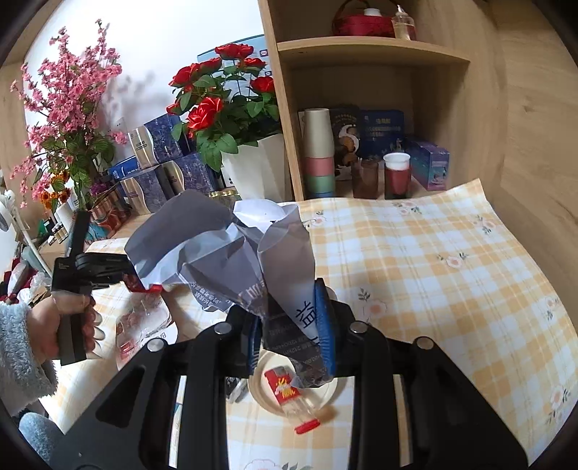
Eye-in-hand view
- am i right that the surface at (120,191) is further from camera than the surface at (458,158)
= yes
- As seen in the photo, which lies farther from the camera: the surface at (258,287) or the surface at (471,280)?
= surface at (471,280)
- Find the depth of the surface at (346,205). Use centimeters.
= 45.6
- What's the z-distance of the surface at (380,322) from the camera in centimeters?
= 23.3
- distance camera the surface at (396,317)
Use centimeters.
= 23.3
